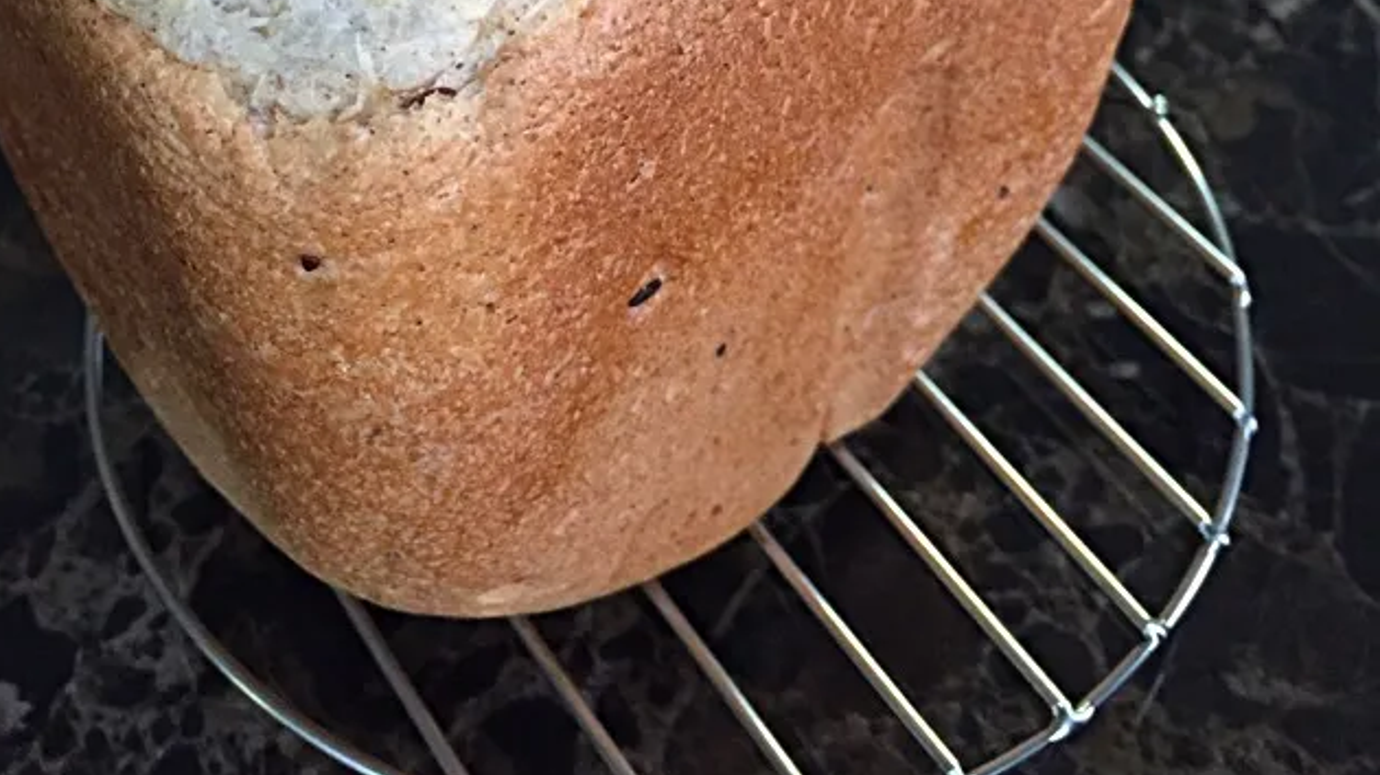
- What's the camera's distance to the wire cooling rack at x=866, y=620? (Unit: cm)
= 41.8
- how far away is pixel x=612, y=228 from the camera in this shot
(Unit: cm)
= 35.9
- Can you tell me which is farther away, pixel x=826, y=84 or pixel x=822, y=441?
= pixel x=822, y=441
